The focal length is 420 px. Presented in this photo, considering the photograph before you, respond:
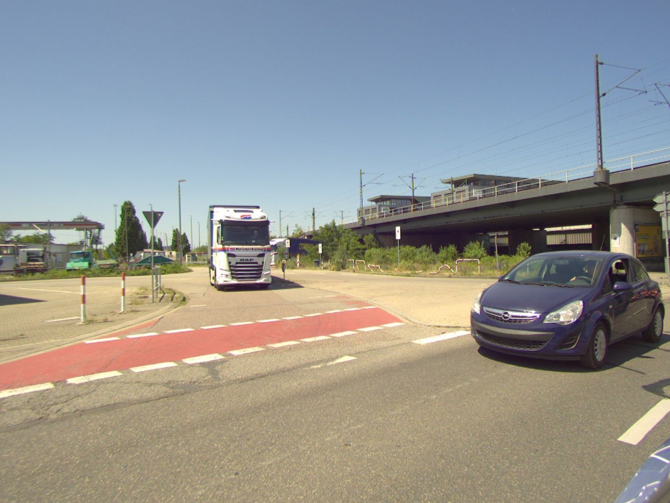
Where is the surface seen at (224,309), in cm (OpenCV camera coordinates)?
(-307, 155, 1163)

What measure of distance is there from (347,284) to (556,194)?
24.6m

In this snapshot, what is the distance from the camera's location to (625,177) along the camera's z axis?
2932 centimetres

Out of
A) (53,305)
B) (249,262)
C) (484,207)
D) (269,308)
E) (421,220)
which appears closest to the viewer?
(269,308)

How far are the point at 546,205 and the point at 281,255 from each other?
32310mm

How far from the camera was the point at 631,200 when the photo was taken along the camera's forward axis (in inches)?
1216

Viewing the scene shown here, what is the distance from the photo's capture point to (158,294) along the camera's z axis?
50.5ft

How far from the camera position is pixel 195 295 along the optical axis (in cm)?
1633

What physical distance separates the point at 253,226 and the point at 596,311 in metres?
17.6

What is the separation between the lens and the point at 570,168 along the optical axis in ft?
109

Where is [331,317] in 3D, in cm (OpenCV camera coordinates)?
(-9, 147, 976)

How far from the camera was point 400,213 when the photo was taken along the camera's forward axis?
59.1 m

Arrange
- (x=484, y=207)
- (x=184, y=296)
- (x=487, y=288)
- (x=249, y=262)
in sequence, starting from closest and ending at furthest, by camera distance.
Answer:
(x=487, y=288) → (x=184, y=296) → (x=249, y=262) → (x=484, y=207)

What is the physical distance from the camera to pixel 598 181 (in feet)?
100

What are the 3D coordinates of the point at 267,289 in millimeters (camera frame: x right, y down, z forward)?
(-3175, 1700, 19685)

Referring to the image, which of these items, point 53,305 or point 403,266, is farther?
point 403,266

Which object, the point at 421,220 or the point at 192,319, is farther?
the point at 421,220

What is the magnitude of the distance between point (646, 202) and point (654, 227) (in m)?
2.02

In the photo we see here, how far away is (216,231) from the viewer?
20.4 meters

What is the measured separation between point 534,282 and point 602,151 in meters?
29.8

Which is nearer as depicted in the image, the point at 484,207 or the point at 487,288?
the point at 487,288

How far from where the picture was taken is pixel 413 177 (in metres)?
75.4

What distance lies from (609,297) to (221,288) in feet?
55.0
